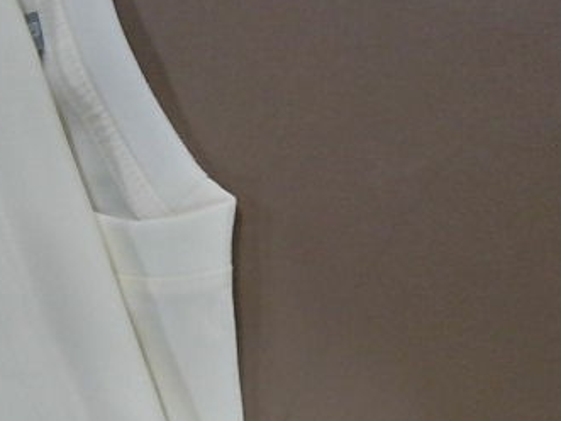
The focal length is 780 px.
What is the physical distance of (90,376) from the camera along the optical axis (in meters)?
0.277

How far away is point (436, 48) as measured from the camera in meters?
0.243

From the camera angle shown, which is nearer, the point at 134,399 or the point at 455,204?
the point at 455,204

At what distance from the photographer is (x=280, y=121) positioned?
10.19 inches

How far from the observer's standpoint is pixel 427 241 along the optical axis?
0.805ft

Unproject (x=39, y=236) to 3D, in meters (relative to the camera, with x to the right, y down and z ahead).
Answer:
(-0.083, 0.009, 0.281)

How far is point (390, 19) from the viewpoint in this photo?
0.247m

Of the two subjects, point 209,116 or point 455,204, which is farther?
point 209,116

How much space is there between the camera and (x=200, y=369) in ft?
0.874

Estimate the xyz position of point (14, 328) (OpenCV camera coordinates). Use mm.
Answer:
(-93, 42, 286)

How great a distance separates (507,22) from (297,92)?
7.0cm

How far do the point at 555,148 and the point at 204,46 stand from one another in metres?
0.119

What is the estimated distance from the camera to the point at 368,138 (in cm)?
25.0

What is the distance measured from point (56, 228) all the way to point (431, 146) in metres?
0.131

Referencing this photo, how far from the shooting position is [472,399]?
24.2cm

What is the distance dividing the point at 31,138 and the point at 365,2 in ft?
0.404

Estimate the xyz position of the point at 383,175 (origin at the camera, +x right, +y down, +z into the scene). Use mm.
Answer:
(33, -11, 249)

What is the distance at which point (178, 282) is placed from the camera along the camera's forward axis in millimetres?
267

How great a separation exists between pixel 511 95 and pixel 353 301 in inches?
3.22

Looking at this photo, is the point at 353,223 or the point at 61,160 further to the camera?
the point at 61,160

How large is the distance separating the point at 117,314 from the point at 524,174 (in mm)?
143
